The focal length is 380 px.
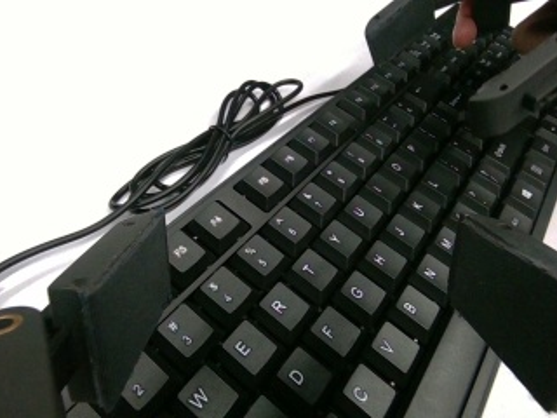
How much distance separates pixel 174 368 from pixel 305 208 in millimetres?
79

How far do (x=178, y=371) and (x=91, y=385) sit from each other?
55 millimetres

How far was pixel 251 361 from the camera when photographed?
0.388 feet

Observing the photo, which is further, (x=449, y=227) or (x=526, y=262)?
(x=449, y=227)

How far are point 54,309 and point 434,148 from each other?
18.7 centimetres

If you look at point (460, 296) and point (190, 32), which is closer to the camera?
point (460, 296)

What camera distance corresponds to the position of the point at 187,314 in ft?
0.405

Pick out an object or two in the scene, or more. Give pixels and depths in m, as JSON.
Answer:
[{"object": "keys", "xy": [317, 262], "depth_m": 0.144}]

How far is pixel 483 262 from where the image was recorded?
0.263ft

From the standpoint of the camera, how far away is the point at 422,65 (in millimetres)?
250

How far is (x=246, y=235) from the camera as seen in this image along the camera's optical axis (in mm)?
149

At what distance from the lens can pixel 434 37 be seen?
0.903 ft

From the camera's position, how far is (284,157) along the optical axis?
0.569 feet

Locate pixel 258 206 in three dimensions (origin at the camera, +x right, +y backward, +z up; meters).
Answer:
(-0.009, -0.160, 0.001)

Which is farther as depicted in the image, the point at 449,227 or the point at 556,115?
the point at 556,115

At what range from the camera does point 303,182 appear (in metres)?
0.172

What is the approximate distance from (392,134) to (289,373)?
135mm

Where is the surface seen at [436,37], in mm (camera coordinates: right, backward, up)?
(116, -276, 126)
